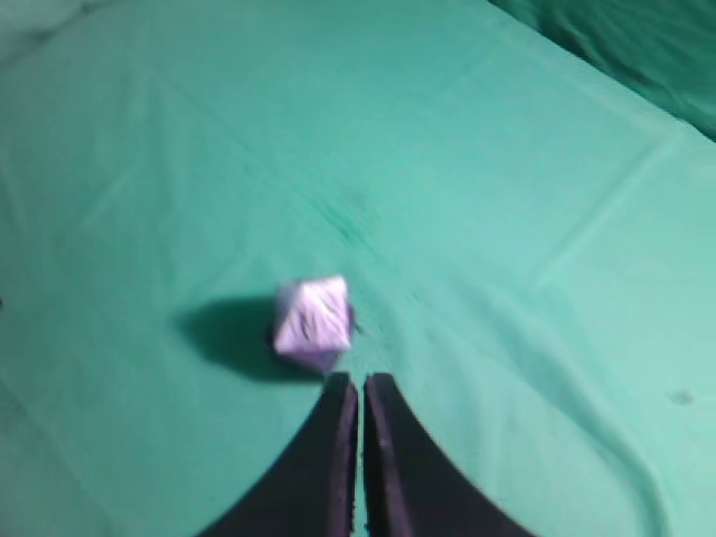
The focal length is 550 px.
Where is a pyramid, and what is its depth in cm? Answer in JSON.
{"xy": [314, 319], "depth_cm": 43.3}
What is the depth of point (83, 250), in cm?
56.9
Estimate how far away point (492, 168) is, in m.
0.60
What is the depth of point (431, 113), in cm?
63.6
